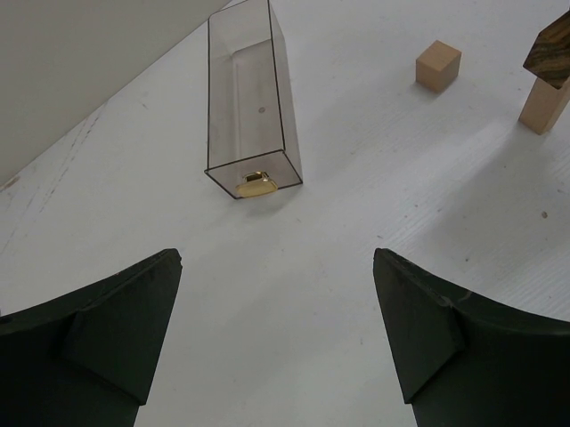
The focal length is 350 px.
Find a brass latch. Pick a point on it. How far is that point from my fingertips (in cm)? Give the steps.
Where the fingertips would meet: pixel (273, 256), depth ≈ 14.9 cm
Brass latch: pixel (256, 182), depth ≈ 32.9 cm
Forward = object depth - fingertip depth = 32.9 - 14.9 = 18.0 cm
Right of the fingertips ≈ -2.4 cm
Down from the fingertips ≈ -5.0 cm
Distance = sqrt(forward^2 + right^2 + down^2) = sqrt(18.0^2 + (-2.4)^2 + (-5.0)^2) = 18.8 cm
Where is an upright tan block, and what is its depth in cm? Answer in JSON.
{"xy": [542, 105], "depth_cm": 28.1}
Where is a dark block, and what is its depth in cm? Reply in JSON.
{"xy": [552, 47], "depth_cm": 21.8}
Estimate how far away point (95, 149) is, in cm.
48.8
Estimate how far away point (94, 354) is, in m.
0.085
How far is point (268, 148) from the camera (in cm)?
39.4
